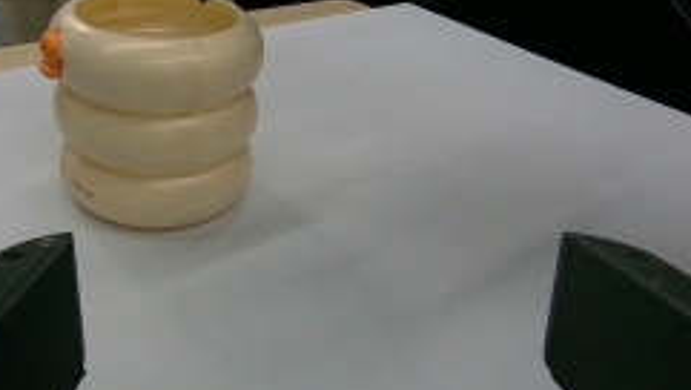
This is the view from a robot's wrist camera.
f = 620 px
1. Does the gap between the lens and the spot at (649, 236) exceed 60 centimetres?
Nope
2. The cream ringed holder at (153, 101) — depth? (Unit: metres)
0.263 metres
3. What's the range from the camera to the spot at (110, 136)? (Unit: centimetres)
27.3 centimetres
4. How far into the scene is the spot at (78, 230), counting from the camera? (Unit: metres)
0.299 metres
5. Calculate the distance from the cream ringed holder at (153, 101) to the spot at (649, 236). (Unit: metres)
0.296 metres
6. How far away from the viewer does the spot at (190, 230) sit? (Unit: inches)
12.4 inches
